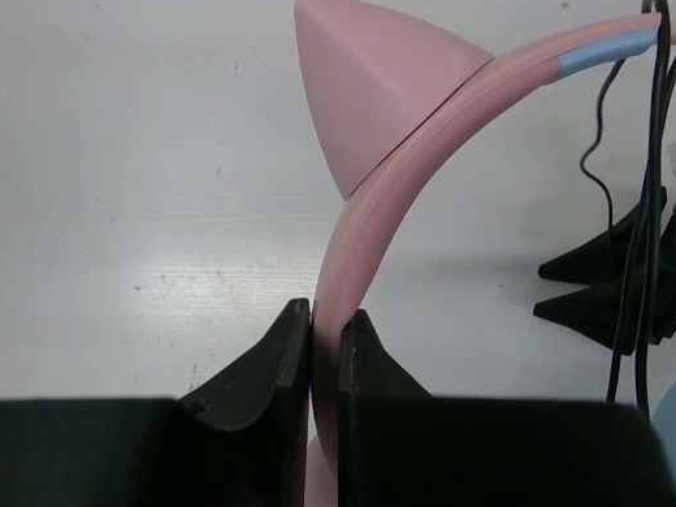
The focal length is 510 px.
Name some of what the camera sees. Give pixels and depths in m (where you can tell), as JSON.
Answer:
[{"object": "thin black cord", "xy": [646, 202]}, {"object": "cat ear", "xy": [376, 85], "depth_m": 0.126}, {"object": "pink headband", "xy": [363, 241], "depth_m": 0.124}]

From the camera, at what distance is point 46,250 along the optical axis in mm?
480

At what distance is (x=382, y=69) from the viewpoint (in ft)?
0.41

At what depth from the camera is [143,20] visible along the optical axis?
1.679ft

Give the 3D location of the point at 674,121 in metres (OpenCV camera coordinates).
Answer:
(0.326, -0.128, 0.484)

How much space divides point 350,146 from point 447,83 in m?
0.03

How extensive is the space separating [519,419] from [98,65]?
56.8cm

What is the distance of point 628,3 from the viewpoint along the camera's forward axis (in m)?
0.50

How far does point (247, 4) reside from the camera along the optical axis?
0.51m

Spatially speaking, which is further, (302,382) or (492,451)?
(302,382)

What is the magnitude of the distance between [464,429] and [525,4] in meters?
0.57

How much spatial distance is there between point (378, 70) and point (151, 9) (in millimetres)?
478

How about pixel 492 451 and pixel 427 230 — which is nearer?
pixel 492 451

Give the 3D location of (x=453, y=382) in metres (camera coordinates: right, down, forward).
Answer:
(0.103, 0.116, 0.454)

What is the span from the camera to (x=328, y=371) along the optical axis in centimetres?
9.4

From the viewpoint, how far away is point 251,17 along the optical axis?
51.0cm

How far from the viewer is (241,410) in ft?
0.25

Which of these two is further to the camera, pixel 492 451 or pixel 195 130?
pixel 195 130
